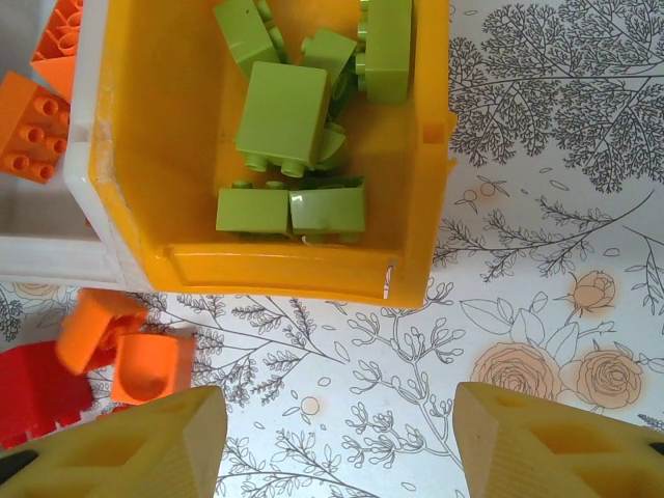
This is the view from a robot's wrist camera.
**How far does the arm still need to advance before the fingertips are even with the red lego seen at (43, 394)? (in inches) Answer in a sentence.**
Along the gripper's pointing direction, the red lego seen at (43, 394) lies ahead of the fingertips by 2.9 in.

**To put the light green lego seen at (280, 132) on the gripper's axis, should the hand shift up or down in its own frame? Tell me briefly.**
The gripper should go up.

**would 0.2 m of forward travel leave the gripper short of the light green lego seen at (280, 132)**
no

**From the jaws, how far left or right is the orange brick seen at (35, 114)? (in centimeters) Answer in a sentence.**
Compared with the fingertips, the orange brick seen at (35, 114) sits off to the side by 15.3 cm to the left.

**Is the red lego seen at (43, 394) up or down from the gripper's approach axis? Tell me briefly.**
Move the gripper down.

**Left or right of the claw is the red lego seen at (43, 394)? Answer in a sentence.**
To center on the red lego seen at (43, 394), the arm must translate left.

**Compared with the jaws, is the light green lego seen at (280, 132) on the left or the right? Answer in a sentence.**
In this image, the light green lego seen at (280, 132) sits on the gripper's left.

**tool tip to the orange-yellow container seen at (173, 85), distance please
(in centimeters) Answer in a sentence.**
Measured at the fingertips, my distance to the orange-yellow container seen at (173, 85) is 14.9 cm.

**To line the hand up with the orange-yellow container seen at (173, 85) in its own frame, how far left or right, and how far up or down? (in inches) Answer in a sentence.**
The gripper should go 2.7 in to the left and 2.4 in up.

